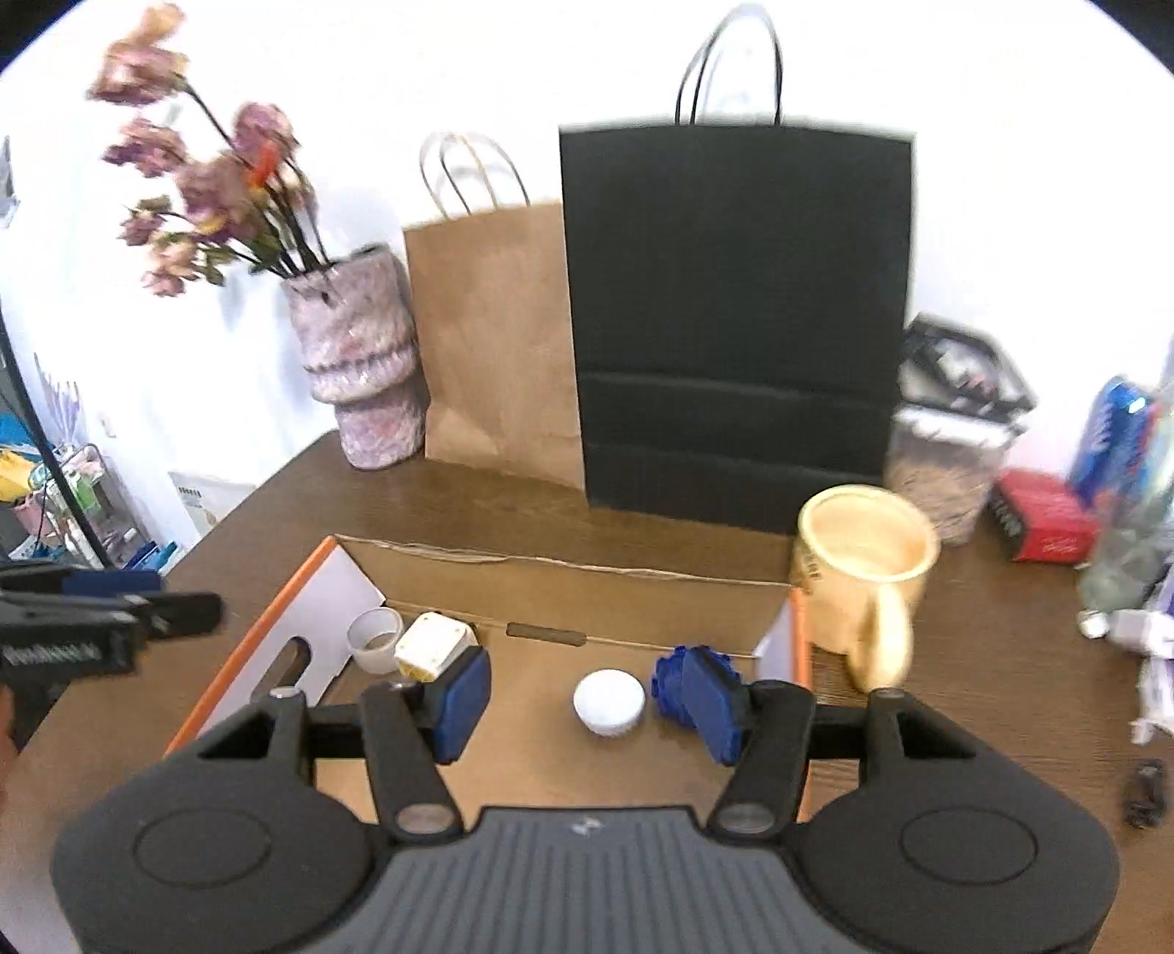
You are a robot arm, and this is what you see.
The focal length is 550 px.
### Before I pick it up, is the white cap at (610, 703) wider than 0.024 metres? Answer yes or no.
Yes.

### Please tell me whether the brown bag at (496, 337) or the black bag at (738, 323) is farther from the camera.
The brown bag.

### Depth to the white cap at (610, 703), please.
31.4 centimetres.

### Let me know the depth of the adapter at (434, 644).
34.3 centimetres.

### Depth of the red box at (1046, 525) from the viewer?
35.4 centimetres.

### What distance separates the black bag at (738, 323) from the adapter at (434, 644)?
30.6 centimetres.

